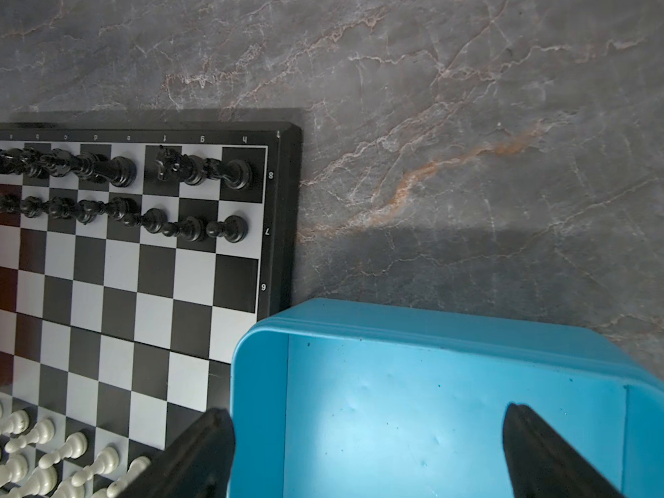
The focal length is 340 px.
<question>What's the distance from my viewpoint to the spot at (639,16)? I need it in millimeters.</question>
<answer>Somewhere near 142 mm.</answer>
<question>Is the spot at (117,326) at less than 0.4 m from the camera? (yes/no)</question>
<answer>Yes.</answer>
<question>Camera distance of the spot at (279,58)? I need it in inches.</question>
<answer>8.6 in.</answer>
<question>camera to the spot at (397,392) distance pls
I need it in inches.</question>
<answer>7.7 in or so.</answer>
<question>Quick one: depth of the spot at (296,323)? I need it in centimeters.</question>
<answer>I'd estimate 15.9 cm.</answer>
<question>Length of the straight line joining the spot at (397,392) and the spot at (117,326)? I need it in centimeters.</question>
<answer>It's about 20.0 cm.</answer>
